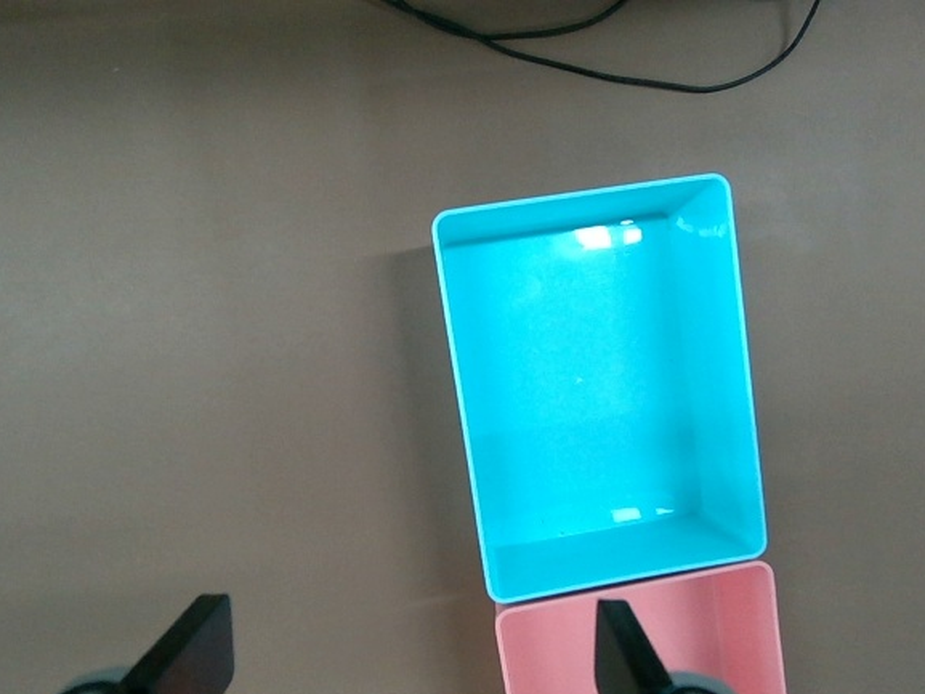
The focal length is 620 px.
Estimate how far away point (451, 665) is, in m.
0.610
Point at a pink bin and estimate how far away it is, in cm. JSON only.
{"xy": [707, 621], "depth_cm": 62.2}
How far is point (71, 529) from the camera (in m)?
0.574
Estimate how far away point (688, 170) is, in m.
0.588
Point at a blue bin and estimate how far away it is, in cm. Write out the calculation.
Pixel: (593, 303)
Endpoints: (461, 409), (748, 368)
Span in the image = √((748 − 461)² + (409 − 368)²) = 290 px
Physical span ≈ 25.2 cm
Depth = focal length × physical span ÷ span in the image = 620 × 25.2 ÷ 290 = 53.9 cm
